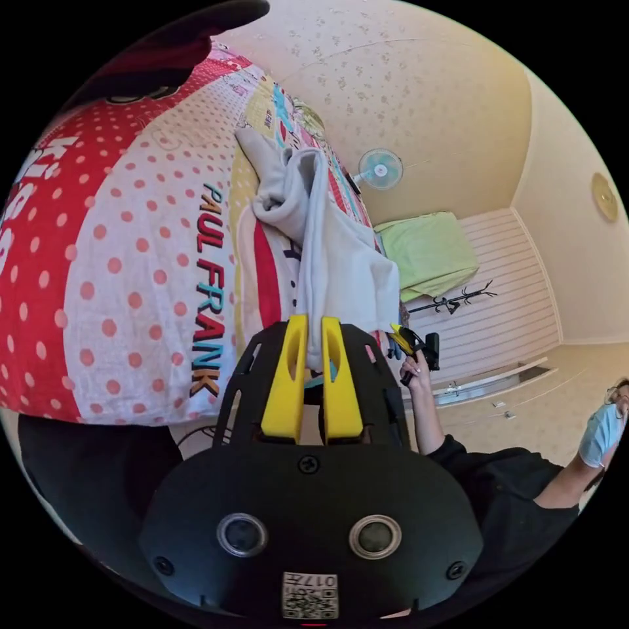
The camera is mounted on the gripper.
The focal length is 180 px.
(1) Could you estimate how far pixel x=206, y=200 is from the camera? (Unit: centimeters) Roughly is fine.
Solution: around 11 centimeters
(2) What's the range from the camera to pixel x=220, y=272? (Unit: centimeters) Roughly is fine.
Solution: around 12 centimeters
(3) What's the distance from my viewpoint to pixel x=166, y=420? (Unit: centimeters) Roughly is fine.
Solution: around 9 centimeters
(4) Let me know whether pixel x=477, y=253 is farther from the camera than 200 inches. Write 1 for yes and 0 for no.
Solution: 0
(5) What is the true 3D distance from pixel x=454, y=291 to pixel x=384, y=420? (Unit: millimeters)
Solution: around 2599 millimeters
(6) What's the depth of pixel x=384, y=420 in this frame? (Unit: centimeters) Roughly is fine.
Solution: around 6 centimeters
